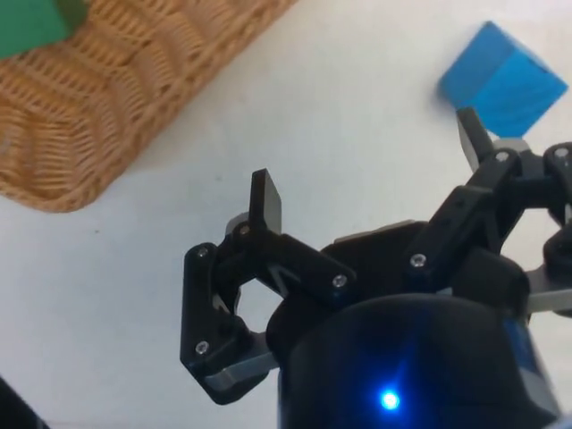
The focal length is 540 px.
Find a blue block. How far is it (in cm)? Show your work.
Position in the image: (505, 80)
Edges: (460, 54), (539, 117)
Size in pixels = sqrt((539 - 460)**2 + (117 - 54)**2) = 101 px
Real size ~ 6.7 cm
Depth = focal length * real size / size in pixels = 540 * 6.7 / 101 = 35.8 cm
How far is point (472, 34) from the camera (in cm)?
36.4
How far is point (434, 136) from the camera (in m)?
0.410
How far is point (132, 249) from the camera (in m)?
0.464
